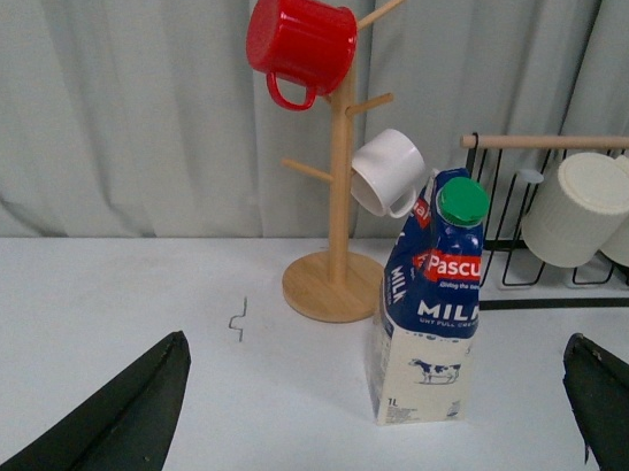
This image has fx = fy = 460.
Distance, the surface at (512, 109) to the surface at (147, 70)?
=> 40.4 cm
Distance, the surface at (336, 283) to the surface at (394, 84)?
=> 22.6 cm
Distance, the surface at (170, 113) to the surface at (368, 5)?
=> 23.8 cm
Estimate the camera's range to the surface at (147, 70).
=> 47.8 cm
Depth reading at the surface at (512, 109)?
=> 52.3 cm
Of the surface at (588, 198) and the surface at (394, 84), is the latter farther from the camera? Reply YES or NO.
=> YES
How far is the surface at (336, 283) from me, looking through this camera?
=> 51.7 cm
